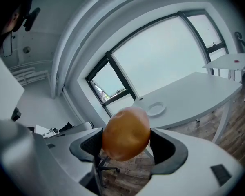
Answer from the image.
Looking at this photo, what's the depth of the round orange-brown food at (125, 133)?
A: 7 centimeters
B: 5 centimeters
Answer: A
Does the surface at (156, 86) fall at a range of less than 300 centimeters from the camera?
A: No
B: Yes
Answer: B
Which is the more distant of the surface at (160, 54) and the surface at (110, 102)?
A: the surface at (160, 54)
B: the surface at (110, 102)
Answer: B
Tell me how far into the scene the surface at (105, 91) sits, measured from the camera.
A: 107 centimeters
B: 160 centimeters
C: 239 centimeters
D: 357 centimeters
Answer: B
Which is closer to where the photo was taken from, the surface at (68, 84) or the surface at (169, 63)?
A: the surface at (68, 84)
B: the surface at (169, 63)
Answer: B
Work out how far the surface at (105, 91) is from the round orange-brown food at (125, 133).
A: 161 centimeters
B: 317 centimeters
Answer: A
What's the as-the-crow-flies distance from the surface at (160, 54) to the surface at (68, 84)?
A: 129 centimeters
B: 240 centimeters
C: 446 centimeters
Answer: B
need distance the surface at (140, 85) to the surface at (156, 86)
A: 46 centimeters
B: 20 centimeters
C: 31 centimeters
D: 71 centimeters
Answer: C
